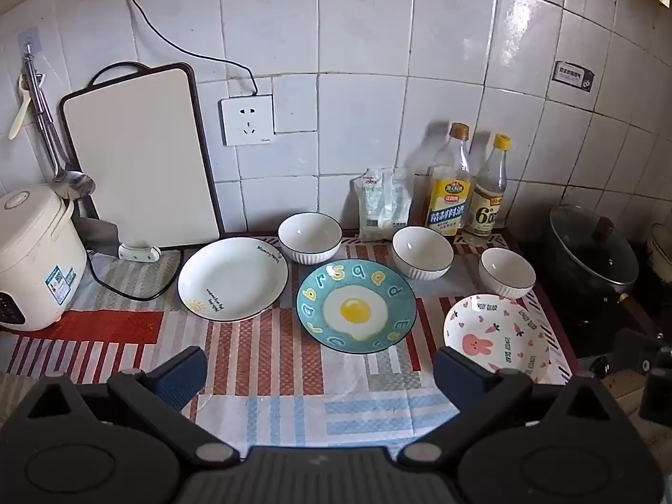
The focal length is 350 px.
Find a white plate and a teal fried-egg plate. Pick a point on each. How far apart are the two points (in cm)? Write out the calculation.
White plate: at (232, 279), depth ≈ 63.4 cm
Teal fried-egg plate: at (356, 305), depth ≈ 59.3 cm
Offset across the image ≈ 22.4 cm
Depth offset = 63.4 − 59.3 = 4.1 cm
Total distance = √(offset across the image² + depth offset²) = √(22.4² + 4.1²) = 22.8 cm
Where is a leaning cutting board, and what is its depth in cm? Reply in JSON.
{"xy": [140, 159], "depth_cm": 55.8}
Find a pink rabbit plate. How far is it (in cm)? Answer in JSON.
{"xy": [497, 337], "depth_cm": 53.7}
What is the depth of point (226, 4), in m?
0.408
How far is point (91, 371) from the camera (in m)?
0.493
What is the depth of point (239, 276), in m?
0.636
